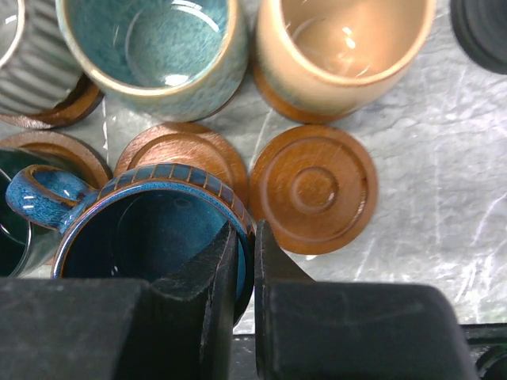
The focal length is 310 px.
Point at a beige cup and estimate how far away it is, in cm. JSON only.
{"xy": [329, 55], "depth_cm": 24.7}
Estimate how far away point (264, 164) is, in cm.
25.6
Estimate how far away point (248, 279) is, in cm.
8.0
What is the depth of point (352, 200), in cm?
26.3
